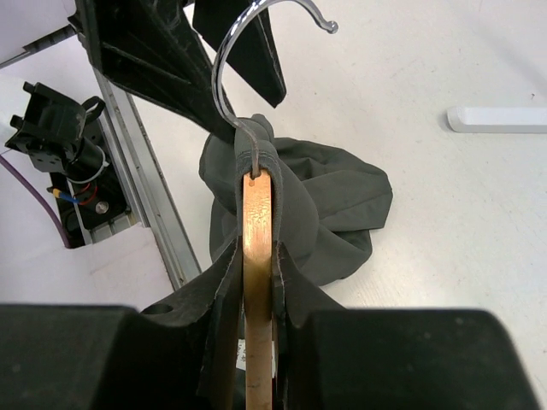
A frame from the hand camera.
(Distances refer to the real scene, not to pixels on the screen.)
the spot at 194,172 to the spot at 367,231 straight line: 0.261 m
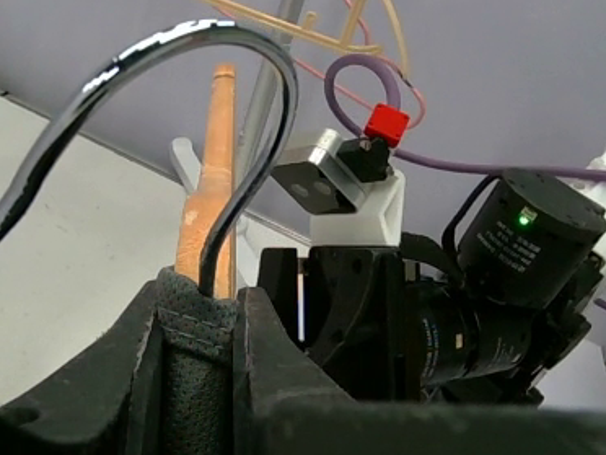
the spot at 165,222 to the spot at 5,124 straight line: 0.275 m
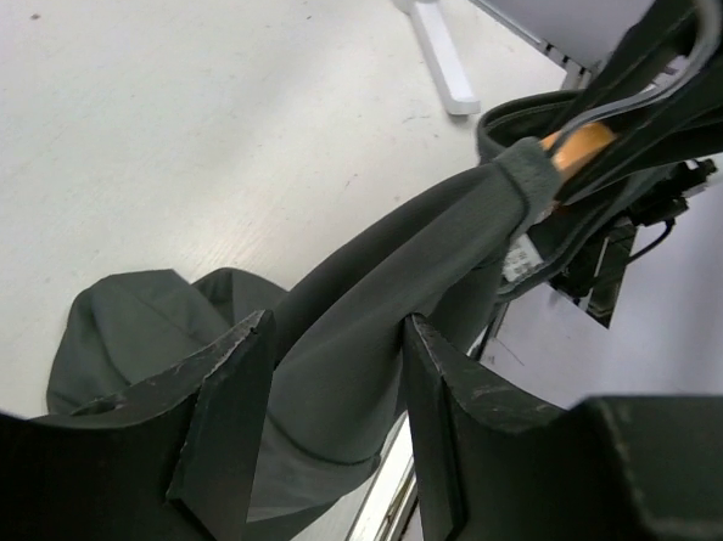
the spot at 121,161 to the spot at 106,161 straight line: 0.012 m
